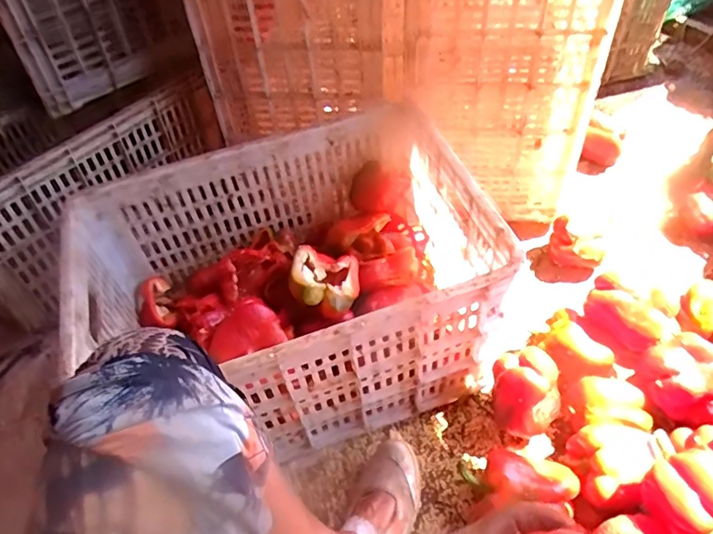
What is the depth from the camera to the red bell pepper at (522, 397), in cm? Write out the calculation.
Edges: (527, 346), (527, 438)
True size across the view: about 12.6 cm
Size in pixels = 438 - 346 = 92 px
Focal length: about 540 px
Distance = focal length * true size / size in pixels = 540 * 12.6 / 92 = 74.0 cm
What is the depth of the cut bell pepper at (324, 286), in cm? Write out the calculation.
Edges: (299, 246), (338, 319)
True size across the view: about 11.8 cm
Size in pixels = sqrt((338 - 299)^2 + (319 - 246)^2) = 83 px
Distance = focal length * true size / size in pixels = 540 * 11.8 / 83 = 76.8 cm
